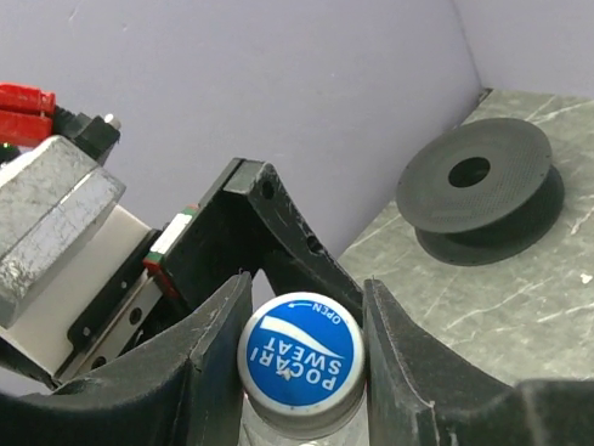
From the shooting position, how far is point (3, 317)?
0.489 ft

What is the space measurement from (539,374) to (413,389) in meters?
0.496

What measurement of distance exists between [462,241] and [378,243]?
0.447ft

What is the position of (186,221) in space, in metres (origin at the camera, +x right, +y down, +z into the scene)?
(-0.041, 0.000, 0.199)

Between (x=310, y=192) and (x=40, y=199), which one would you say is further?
(x=310, y=192)

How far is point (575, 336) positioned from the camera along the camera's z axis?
19.86 inches

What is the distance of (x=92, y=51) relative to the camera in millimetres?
577

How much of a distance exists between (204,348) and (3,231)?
0.075 metres

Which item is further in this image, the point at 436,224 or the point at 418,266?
the point at 418,266

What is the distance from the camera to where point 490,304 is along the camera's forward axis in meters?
0.584

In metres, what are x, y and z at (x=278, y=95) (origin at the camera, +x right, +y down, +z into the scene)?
(-0.023, -0.168, 0.696)

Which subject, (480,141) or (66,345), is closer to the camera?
(66,345)

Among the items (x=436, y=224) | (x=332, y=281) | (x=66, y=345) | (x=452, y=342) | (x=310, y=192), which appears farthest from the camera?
(x=310, y=192)

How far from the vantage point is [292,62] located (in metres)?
0.694

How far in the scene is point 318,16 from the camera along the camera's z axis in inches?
27.40

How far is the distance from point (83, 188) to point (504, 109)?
774 millimetres

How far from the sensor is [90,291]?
0.579 ft

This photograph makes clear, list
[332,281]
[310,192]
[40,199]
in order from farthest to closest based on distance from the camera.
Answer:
[310,192]
[332,281]
[40,199]

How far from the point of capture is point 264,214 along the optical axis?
21.0cm

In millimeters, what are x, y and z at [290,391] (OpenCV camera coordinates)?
(-1, 36, 112)

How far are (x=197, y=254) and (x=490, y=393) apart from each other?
5.68 inches

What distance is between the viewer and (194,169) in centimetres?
66.4

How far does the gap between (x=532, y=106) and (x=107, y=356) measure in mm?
757
